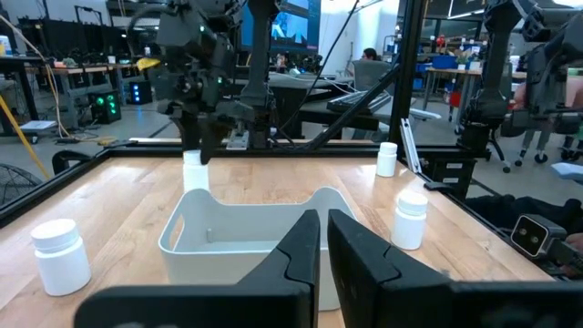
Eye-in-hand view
> How much approach distance remains between the fingertips and the white bottle located at (57, 240)?
Roughly 15.2cm
> Should the gripper go up or down in the onboard camera view so it's aimed squarely at the white bottle located at (57, 240)?
Down
> How far should the hand move laterally to line up with the white bottle located at (57, 240)?
24.7cm to the left
